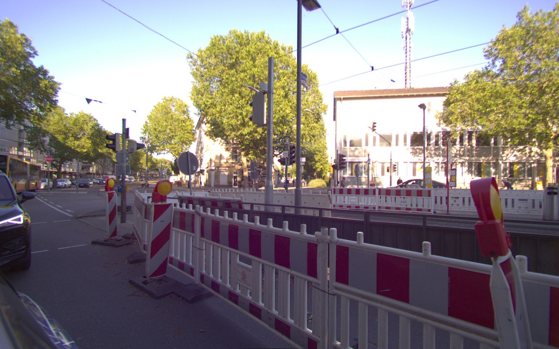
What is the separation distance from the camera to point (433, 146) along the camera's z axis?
36.2m

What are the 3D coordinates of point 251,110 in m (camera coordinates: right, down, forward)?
(-0.43, -1.11, 5.24)

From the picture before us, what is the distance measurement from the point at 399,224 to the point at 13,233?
387 inches

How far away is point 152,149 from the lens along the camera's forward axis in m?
60.6

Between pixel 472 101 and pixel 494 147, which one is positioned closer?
pixel 472 101

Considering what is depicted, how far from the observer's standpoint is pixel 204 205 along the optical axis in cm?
608

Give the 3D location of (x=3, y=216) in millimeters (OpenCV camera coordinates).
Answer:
(-3906, 598, 4181)

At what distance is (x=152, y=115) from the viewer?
61492 millimetres

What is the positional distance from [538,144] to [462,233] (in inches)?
1113

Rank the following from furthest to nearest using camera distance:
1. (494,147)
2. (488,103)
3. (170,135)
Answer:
(170,135) > (494,147) > (488,103)

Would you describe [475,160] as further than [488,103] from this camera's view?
Yes

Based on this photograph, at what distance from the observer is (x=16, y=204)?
498 cm

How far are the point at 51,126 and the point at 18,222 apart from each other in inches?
2957

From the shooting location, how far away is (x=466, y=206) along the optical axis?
39.0 ft

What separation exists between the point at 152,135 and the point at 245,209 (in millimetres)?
60351

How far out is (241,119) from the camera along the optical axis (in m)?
35.0

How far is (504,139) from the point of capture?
30452 millimetres

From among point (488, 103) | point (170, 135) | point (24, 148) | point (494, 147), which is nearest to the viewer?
point (488, 103)

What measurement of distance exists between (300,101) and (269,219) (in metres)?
6.53

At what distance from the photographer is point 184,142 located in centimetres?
5902

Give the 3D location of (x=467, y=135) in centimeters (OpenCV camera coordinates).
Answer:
(2359, -447, 3559)

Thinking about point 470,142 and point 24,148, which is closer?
point 470,142

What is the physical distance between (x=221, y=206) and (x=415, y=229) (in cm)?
633
